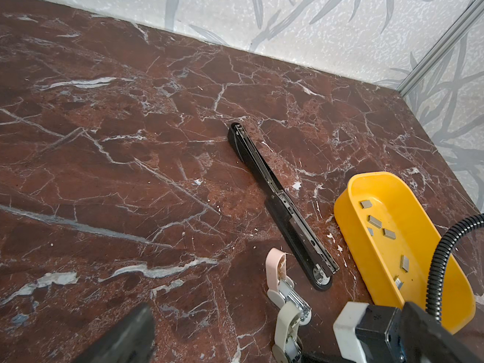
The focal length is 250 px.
Q1. When the yellow tray at pixel 359,258 is dragged toward the photo's centre, which side of it trails, right or left?
1. right
2. left
A1. 1.

Q2. Which direction, left or right, would a camera pan that heads away from the yellow tray at pixel 359,258?
1. left
2. right
A2. 1.

